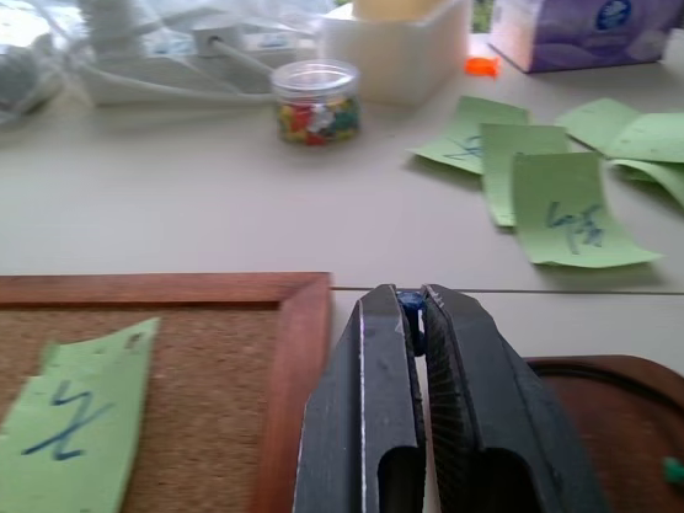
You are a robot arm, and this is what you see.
(1) Relative to the camera, is point (x=383, y=143) farther off than point (x=90, y=468)? Write 1 for yes and 0 for no.
Solution: 1
(2) Work out whether point (x=140, y=91) or point (x=660, y=415) is the more distant one.
Solution: point (x=140, y=91)
(3) Please verify whether the lens is less than 27 cm from point (x=239, y=399). Write 1 for yes and 0 for no.
Solution: 1
